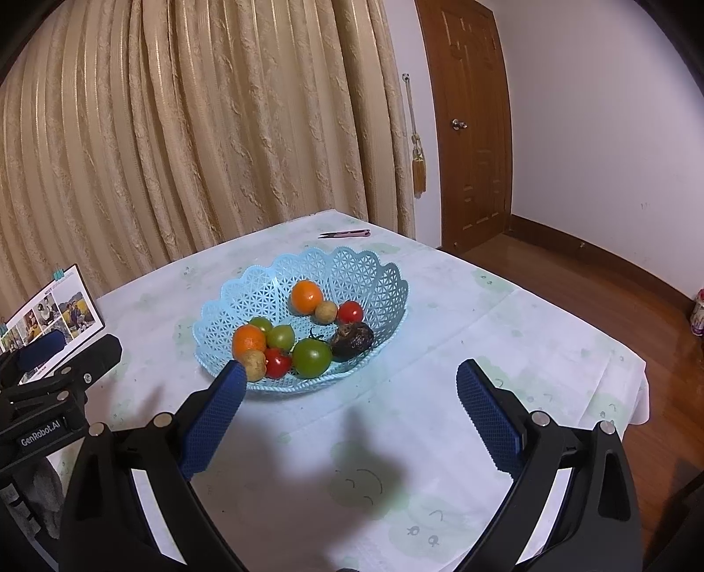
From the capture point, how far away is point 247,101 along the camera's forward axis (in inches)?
27.76

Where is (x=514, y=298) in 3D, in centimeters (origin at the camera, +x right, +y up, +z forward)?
(19.8, -1.2, 28.0)

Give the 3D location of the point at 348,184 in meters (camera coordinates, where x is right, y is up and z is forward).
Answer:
(-0.001, 0.431, 1.068)

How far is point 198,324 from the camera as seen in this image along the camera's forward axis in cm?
23.7

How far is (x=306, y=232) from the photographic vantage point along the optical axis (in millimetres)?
556

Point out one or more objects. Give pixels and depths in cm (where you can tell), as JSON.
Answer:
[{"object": "table", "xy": [440, 352], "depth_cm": 23.7}, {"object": "photo card", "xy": [52, 315]}, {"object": "pale patterned tablecloth", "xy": [506, 334], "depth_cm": 23.8}, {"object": "light-blue lattice basket", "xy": [374, 282], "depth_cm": 29.3}, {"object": "pink snipper", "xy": [346, 233], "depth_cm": 51.5}]

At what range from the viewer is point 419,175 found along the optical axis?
1.326 m

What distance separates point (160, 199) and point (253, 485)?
86.5 centimetres

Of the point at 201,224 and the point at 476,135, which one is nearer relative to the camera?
the point at 201,224

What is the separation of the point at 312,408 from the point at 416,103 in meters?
1.498

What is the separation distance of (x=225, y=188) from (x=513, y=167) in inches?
88.90

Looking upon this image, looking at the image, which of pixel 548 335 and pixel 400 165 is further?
pixel 400 165

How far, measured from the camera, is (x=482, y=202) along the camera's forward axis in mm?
1800

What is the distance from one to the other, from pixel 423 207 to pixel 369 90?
776mm

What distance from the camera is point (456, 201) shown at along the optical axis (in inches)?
63.82

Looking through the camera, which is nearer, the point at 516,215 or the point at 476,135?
the point at 476,135

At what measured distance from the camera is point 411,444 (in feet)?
0.545

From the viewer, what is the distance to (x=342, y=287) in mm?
321
